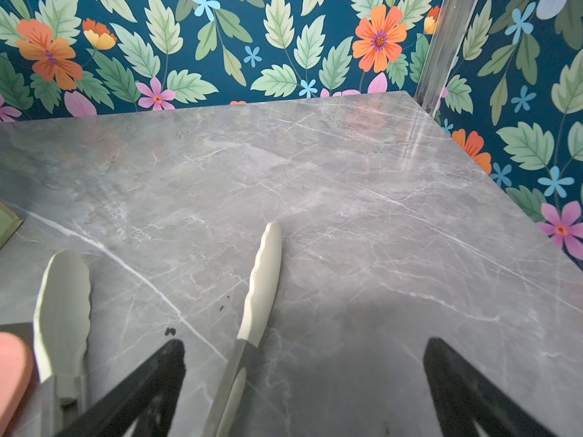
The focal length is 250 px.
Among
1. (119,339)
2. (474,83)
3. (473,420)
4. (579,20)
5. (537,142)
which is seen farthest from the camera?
(474,83)

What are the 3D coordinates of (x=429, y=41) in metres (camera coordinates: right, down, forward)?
(0.230, -0.277, 0.389)

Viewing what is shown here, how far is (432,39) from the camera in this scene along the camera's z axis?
0.39m

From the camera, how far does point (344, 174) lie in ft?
0.93

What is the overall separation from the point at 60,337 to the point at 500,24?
1.782 feet

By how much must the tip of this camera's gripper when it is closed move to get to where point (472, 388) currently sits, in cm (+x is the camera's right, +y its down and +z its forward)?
(5.0, 0.0, -2.3)

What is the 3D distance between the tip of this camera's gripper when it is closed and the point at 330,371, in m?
0.08

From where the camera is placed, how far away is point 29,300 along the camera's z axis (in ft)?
0.68

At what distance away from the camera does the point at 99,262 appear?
0.22m

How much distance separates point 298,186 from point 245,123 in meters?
0.16

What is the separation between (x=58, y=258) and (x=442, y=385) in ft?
0.82

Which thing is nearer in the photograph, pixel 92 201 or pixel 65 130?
pixel 92 201

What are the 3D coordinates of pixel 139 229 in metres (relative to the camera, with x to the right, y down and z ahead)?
(-0.145, 0.010, 0.245)

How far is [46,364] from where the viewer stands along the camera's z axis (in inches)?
5.94

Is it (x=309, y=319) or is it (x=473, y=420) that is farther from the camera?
(x=309, y=319)

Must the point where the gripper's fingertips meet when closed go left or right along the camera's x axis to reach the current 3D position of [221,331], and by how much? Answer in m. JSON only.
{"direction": "left", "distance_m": 0.053}

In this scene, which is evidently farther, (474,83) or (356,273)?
(474,83)

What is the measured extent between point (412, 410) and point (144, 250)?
235mm

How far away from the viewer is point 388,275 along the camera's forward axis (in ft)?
0.66

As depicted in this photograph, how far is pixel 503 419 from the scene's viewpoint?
6.2 centimetres

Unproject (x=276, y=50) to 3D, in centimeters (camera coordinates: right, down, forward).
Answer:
(-2.2, -25.1, 38.4)

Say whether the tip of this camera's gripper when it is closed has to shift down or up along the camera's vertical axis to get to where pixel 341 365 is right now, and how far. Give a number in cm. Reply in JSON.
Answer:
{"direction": "down", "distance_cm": 4.3}

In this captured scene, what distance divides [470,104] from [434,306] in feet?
1.12

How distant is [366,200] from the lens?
0.25 meters

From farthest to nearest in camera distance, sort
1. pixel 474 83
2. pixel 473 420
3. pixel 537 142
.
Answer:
pixel 474 83 > pixel 537 142 > pixel 473 420

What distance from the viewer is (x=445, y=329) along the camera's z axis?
17.1cm

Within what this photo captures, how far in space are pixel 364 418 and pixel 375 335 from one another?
45mm
